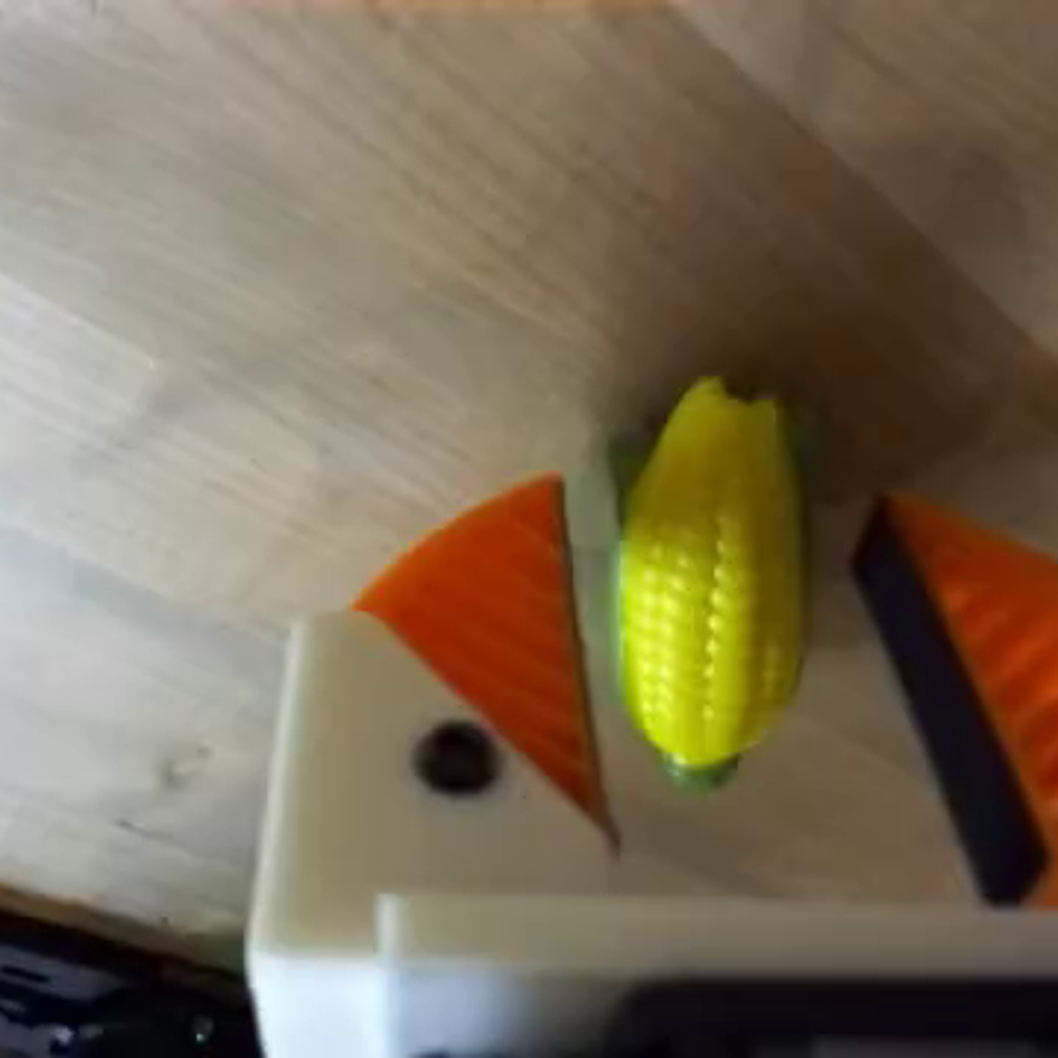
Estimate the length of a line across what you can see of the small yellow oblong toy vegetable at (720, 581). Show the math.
True span ≈ 3.3 cm
Edges: (618, 581), (800, 581)
Apparent span = 800 − 618 = 182 px
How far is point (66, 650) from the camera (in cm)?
22.8
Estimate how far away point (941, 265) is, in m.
0.18
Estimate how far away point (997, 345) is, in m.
0.18
